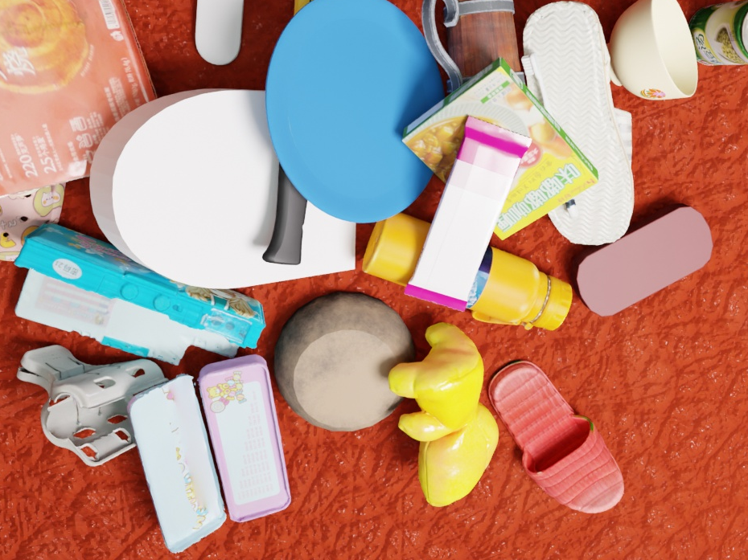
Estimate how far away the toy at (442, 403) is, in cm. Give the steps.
Edge pixels: (427, 328), (466, 495)
Actual size across the line of sight: about 19.5 cm
Size in the image = sqrt((466 - 427)^2 + (495 - 328)^2) = 171 px
Focal length: about 740 px
Depth = focal length * actual size / size in the image = 740 * 19.5 / 171 = 84.4 cm
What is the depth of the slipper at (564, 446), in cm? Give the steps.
Edge pixels: (503, 366), (604, 511)
Actual size across the line of sight: about 22.0 cm
Size in the image = sqrt((604 - 503)^2 + (511 - 366)^2) = 177 px
Depth = focal length * actual size / size in the image = 740 * 22.0 / 177 = 92.0 cm
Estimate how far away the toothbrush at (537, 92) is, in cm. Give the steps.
Edge pixels: (524, 55), (571, 212)
Actual size across the line of sight: about 17.6 cm
Size in the image = sqrt((571 - 524)^2 + (212 - 55)^2) = 164 px
Depth = focal length * actual size / size in the image = 740 * 17.6 / 164 = 79.4 cm
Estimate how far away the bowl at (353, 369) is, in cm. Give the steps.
Edge pixels: (274, 357), (413, 357)
Actual size across the line of sight: about 15.8 cm
Size in the image = 413 - 274 = 139 px
Depth = focal length * actual size / size in the image = 740 * 15.8 / 139 = 84.1 cm
